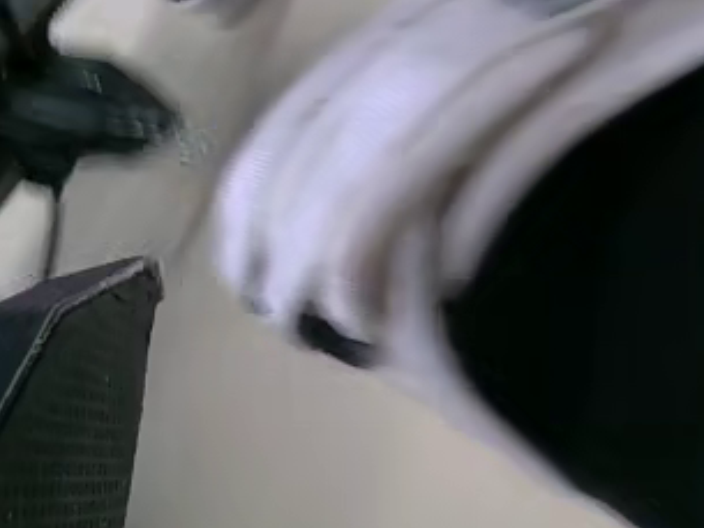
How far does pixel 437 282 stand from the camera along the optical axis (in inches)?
6.79

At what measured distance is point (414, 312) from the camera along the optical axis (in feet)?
0.572

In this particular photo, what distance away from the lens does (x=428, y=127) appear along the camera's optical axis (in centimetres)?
16.4

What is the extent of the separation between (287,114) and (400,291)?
5.4 cm

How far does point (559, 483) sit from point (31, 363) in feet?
0.392

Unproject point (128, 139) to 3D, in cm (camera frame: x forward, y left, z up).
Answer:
(27.5, 6.7, 3.7)

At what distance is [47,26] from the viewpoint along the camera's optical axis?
0.287 m

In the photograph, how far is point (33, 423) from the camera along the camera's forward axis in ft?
0.231

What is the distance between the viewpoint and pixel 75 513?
79 mm

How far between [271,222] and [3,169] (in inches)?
5.20

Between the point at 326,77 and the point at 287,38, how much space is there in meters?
0.189

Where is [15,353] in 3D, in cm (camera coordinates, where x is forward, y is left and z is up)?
(7.2, 2.6, -0.7)

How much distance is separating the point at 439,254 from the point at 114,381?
0.090 metres

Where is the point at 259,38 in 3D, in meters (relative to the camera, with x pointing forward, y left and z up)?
(0.403, 0.041, 0.100)

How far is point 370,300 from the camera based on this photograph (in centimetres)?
17.7

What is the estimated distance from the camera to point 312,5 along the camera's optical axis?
369 mm

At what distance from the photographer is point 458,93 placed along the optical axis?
0.164 metres

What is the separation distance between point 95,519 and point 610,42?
12.9 cm
